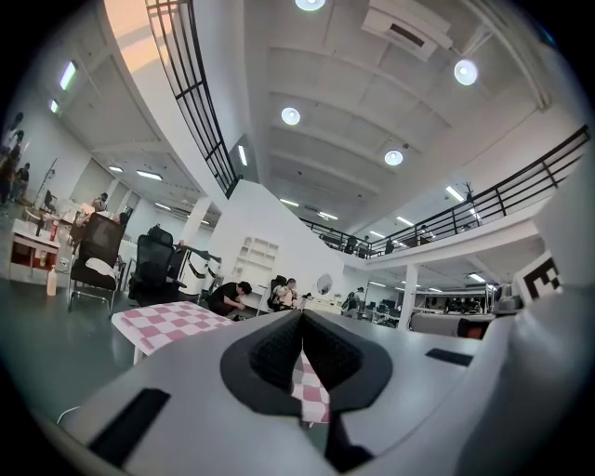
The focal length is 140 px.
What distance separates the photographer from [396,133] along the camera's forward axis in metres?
3.270

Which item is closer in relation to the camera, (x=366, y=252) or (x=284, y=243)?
(x=284, y=243)

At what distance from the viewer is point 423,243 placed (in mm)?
3580

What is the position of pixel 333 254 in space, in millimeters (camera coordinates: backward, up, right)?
(-4040, -419, 985)

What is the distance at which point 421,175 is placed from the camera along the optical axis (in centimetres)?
379.9

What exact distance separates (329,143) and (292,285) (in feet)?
16.792

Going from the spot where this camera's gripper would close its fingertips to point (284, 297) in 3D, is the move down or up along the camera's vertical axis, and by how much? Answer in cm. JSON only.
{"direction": "down", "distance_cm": 119.3}

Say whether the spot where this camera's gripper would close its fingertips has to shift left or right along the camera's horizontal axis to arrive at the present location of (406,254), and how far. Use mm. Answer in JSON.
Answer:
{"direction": "right", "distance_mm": 3138}

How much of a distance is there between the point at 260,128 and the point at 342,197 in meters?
4.887

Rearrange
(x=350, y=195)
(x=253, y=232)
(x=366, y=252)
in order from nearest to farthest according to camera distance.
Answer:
(x=253, y=232) < (x=366, y=252) < (x=350, y=195)

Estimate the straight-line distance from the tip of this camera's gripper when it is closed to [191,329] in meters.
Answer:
0.702

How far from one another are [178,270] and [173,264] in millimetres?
145

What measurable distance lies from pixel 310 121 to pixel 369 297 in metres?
7.531

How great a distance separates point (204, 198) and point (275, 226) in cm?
199.1

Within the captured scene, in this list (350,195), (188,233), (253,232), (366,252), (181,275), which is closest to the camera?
(181,275)

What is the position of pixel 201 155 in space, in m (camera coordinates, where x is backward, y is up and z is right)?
(-2.252, 1.705, -1.983)

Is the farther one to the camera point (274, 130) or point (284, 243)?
point (274, 130)

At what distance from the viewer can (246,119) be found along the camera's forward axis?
329.3cm

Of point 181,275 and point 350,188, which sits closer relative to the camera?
point 181,275

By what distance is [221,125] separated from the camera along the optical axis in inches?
105.35

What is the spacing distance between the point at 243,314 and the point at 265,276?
3.467ft

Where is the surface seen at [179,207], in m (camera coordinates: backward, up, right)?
(-5.019, 1.419, -5.255)

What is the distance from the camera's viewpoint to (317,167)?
5.819 metres

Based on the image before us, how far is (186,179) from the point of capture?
2.905m

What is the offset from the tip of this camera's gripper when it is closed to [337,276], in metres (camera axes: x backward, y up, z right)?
(-3.788, -1.000, 1.092)

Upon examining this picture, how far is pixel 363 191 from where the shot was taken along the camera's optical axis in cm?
618.5

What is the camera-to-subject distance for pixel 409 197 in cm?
429.1
